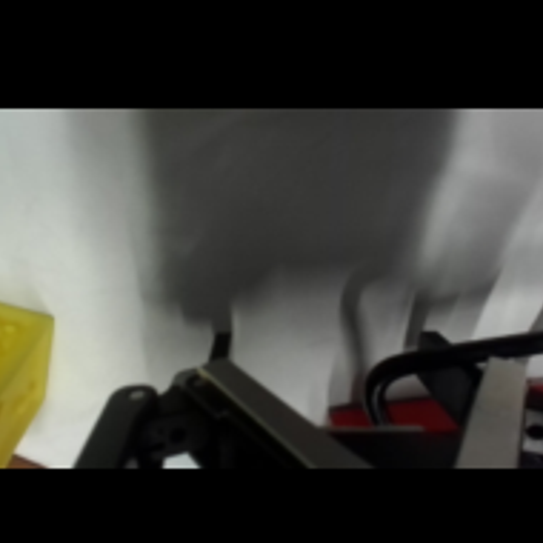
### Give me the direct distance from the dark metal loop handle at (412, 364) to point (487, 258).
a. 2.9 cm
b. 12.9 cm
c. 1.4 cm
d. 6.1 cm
d

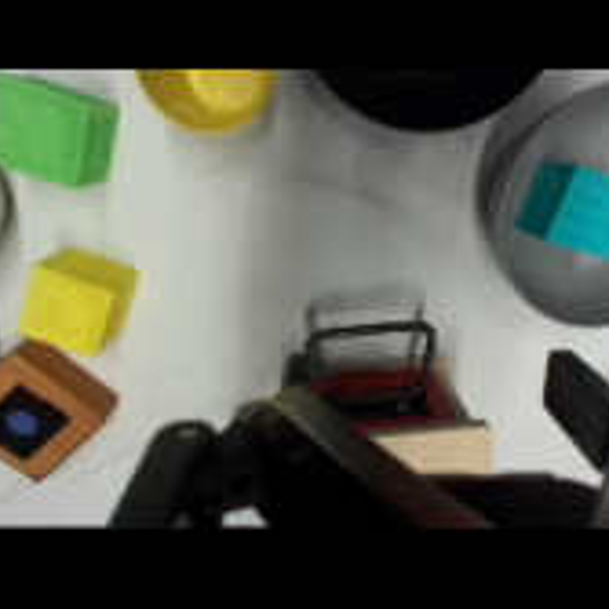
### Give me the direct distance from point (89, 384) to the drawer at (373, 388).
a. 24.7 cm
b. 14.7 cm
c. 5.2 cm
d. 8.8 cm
a

